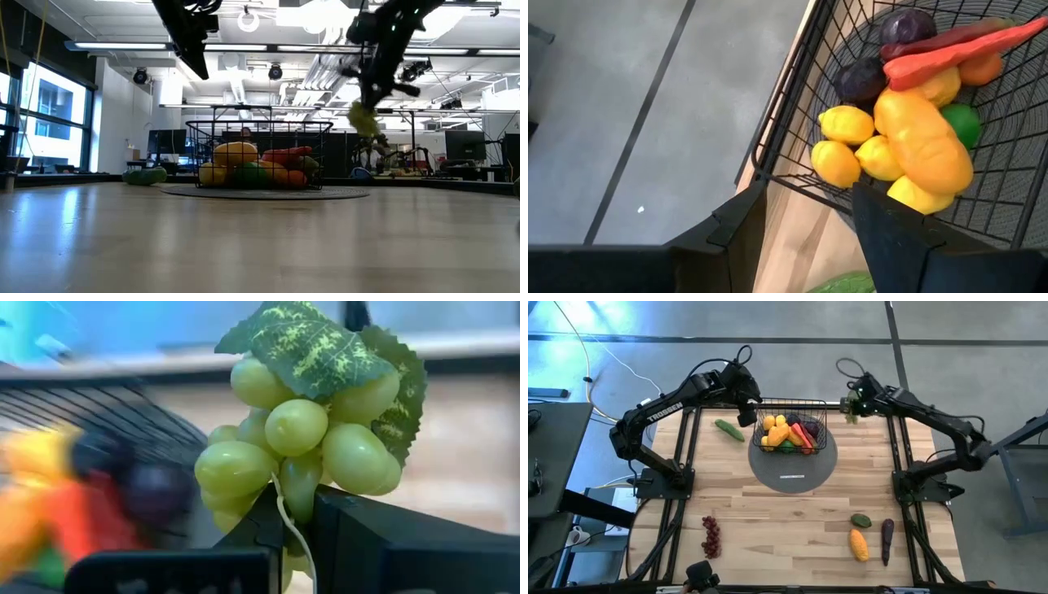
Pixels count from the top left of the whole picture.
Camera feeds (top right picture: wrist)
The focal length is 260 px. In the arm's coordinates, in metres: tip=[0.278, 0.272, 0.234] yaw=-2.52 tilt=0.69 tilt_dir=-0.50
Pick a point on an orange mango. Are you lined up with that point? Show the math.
Orange mango: at (925, 143)
Where the gripper would land if lowered vertically: (863, 210)
Error right in the image: about 0.067 m
Error up in the image: about 0.058 m
Image right, in the arm's axes = (cos(yaw), sin(yaw)) = (cos(-2.52), sin(-2.52)) = (-0.813, -0.582)
Image up, in the arm's axes = (-sin(yaw), cos(yaw)) = (0.582, -0.813)
Move = error right * image right + error up * image up = 0.067 * (-0.813, -0.582) + 0.058 * (0.582, -0.813) = (-0.021, -0.086) m
New position = tip + move = (0.278, 0.272) + (-0.021, -0.086) = (0.257, 0.186) m
Length of the move = sqrt((-0.021)^2 + (-0.086)^2) = 0.089 m
Lined up (within 0.02 m)? 0.089 >= 0.02, so no
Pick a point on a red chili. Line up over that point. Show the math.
Red chili: at (955, 52)
Where the gripper would land if lowered vertically: (863, 210)
Error right in the image: about 0.106 m
Error up in the image: about 0.152 m
Image right, in the arm's axes = (cos(yaw), sin(yaw)) = (cos(-2.52), sin(-2.52)) = (-0.813, -0.582)
Image up, in the arm's axes = (-sin(yaw), cos(yaw)) = (0.582, -0.813)
Move = error right * image right + error up * image up = 0.106 * (-0.813, -0.582) + 0.152 * (0.582, -0.813) = (0.002, -0.185) m
New position = tip + move = (0.278, 0.272) + (0.002, -0.185) = (0.280, 0.087) m
Length of the move = sqrt(0.002^2 + (-0.185)^2) = 0.185 m
Lined up to begin with (within 0.02 m)? 0.185 >= 0.02, so no
